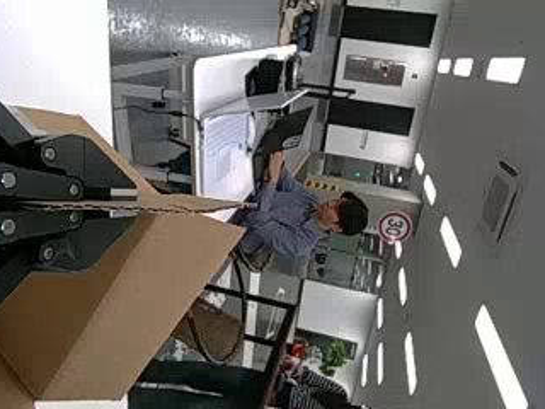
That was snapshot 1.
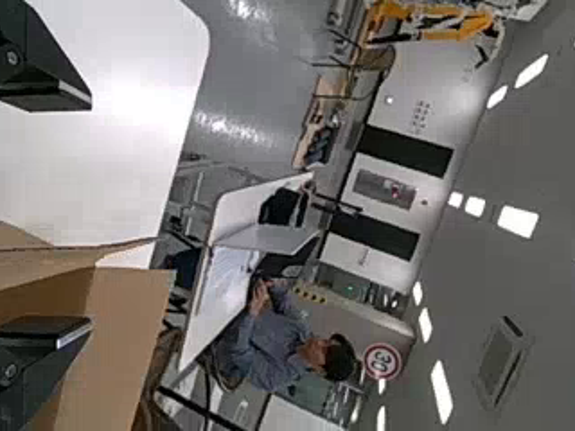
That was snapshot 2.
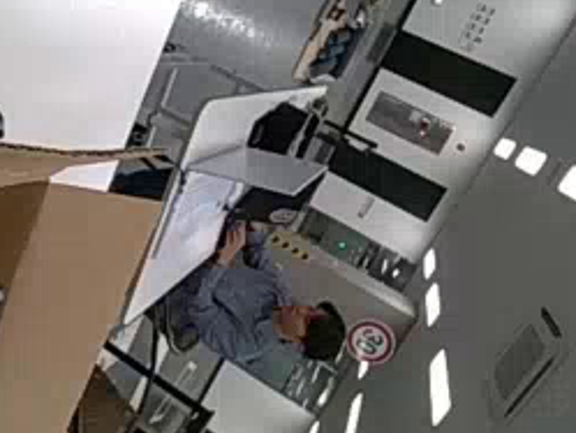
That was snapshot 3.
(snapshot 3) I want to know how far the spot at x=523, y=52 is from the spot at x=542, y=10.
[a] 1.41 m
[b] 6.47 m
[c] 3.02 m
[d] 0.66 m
d

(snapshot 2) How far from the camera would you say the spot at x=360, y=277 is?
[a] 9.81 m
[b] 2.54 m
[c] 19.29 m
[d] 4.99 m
a

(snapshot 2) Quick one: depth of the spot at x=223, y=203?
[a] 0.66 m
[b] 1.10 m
b

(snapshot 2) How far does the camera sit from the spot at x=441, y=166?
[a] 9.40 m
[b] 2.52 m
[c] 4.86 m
a

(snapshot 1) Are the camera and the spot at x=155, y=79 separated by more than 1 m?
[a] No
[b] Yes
b

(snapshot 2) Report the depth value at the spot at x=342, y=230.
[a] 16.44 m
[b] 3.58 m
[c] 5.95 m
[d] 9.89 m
d

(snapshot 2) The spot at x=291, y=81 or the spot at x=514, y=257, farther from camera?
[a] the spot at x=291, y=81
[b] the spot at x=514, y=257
b

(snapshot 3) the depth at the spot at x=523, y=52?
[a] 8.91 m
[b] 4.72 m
a

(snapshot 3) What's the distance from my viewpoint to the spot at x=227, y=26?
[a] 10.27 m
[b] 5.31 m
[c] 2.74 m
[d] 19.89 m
c

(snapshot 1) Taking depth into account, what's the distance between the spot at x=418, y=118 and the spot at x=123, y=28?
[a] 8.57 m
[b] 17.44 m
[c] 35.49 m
a

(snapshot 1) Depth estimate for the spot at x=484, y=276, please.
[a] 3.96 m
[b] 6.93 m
a

